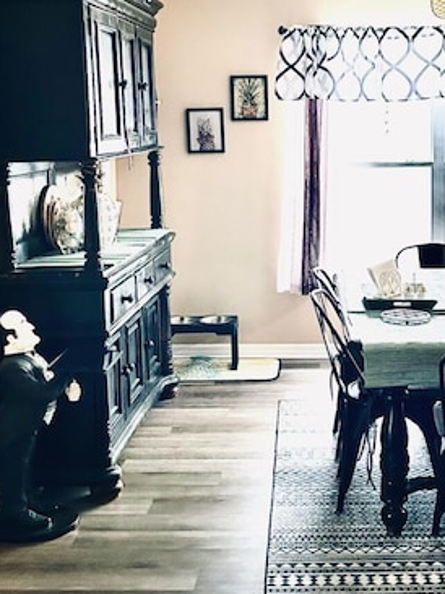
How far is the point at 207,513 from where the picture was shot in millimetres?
3863

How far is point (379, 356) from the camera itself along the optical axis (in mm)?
3347

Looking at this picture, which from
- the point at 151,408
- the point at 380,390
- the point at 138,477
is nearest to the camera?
the point at 380,390

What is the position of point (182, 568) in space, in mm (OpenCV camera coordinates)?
(-135, 971, 3428)

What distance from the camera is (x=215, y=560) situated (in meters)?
3.48

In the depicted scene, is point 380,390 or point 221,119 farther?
point 221,119

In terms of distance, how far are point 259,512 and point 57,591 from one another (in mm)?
889

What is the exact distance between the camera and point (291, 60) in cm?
552

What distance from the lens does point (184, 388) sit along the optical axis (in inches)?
216

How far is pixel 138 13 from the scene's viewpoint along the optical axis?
477 cm

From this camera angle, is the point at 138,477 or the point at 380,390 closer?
the point at 380,390

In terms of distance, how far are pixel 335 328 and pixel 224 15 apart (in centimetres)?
279

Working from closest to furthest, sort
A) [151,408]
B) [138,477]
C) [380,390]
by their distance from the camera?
1. [380,390]
2. [138,477]
3. [151,408]

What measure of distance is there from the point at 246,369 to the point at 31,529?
7.47ft

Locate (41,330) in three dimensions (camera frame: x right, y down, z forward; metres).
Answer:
(-0.76, 0.13, 4.01)

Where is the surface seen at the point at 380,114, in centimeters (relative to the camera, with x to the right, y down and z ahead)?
(102, -118, 573)

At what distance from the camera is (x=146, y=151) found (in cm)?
500

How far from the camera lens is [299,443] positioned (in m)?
4.55

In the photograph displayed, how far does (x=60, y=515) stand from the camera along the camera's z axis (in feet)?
12.7

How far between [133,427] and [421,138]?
264cm

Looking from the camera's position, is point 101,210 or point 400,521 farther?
point 101,210

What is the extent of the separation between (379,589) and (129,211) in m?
3.35

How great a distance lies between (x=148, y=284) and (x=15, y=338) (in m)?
1.16
